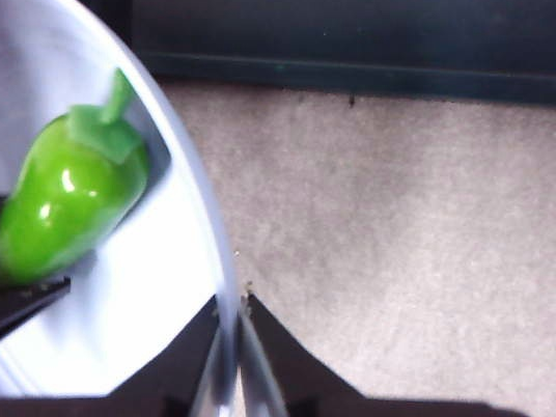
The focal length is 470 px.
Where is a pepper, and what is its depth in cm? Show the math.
Location: (84, 170)
Edges: (19, 174), (90, 249)
Size in the image = √((90 - 19)² + (249 - 174)²) = 103 px
Real size ≈ 3.3 cm
Distance = focal length × real size / size in the image = 470 × 3.3 / 103 = 15.1 cm
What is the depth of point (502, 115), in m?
0.18
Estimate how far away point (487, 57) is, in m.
0.18
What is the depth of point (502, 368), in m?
0.19
